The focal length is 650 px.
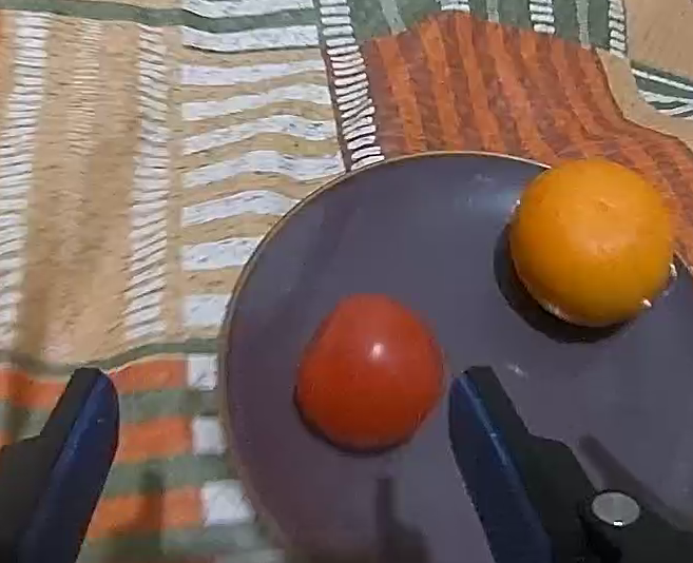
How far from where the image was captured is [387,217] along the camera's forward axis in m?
0.252

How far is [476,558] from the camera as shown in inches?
7.59

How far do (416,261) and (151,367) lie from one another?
105 mm

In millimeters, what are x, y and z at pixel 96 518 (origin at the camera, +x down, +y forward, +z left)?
(78, 187, 78)

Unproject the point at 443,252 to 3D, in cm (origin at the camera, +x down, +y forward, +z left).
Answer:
(-1.1, 25.0, -3.8)

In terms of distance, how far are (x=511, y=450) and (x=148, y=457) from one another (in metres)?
0.141

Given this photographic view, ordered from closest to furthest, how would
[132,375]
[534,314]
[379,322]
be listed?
1. [379,322]
2. [132,375]
3. [534,314]

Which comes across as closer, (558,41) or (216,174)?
(216,174)

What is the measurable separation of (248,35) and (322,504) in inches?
9.69

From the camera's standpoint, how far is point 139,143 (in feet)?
0.913

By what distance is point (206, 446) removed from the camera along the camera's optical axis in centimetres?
20.0

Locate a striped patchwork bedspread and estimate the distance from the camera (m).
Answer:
(75, 125), 0.258 m

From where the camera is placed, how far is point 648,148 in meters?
0.302

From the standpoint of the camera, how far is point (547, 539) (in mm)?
74

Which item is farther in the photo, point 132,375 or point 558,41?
point 558,41

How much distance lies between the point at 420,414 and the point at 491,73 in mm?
208

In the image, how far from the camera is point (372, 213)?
251 mm

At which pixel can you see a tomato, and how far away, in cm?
(370,370), 18.5 cm

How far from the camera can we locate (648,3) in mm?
398
